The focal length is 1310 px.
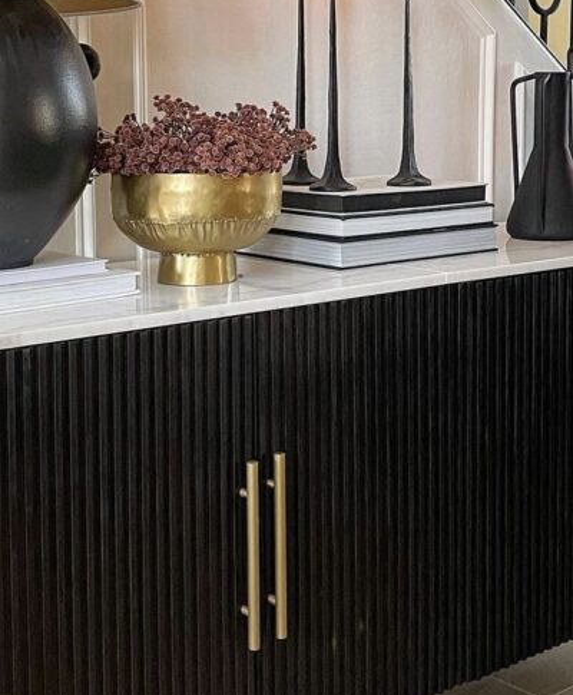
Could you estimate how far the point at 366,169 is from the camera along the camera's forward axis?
234cm

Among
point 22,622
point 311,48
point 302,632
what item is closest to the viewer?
point 22,622

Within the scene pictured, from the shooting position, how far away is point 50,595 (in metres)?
1.51

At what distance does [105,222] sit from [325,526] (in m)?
0.59

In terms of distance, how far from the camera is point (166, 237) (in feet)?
5.57

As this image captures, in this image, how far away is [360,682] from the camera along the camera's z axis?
6.05 ft

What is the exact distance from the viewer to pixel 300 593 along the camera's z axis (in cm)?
174

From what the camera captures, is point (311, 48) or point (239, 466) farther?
point (311, 48)

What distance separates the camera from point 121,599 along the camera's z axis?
5.16 feet

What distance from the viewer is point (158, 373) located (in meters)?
1.56

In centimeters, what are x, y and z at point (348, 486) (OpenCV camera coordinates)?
(8, 19, 178)

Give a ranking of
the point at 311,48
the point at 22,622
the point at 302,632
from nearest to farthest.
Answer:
1. the point at 22,622
2. the point at 302,632
3. the point at 311,48

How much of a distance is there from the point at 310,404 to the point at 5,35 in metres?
0.60

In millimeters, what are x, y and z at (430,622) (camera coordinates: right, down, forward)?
(208, 395, 1927)

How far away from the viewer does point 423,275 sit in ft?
6.02

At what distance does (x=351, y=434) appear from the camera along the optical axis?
1.77 metres

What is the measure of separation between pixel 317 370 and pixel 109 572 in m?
0.37

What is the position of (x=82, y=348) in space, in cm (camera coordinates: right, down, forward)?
(-23, 0, 150)

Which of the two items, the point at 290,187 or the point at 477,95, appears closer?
the point at 290,187

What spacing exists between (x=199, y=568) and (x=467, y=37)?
4.28 ft

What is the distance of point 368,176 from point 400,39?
0.93 ft

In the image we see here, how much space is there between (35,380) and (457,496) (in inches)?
28.5
